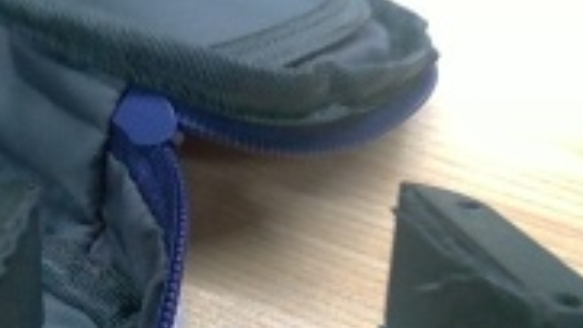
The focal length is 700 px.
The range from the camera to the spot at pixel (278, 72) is 5in.
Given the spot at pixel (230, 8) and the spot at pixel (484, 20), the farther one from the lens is the spot at pixel (484, 20).
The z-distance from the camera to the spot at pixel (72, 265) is 6in.
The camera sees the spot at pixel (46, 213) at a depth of 6in.
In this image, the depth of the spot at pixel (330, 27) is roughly 6in.
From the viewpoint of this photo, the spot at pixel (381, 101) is 6in away.
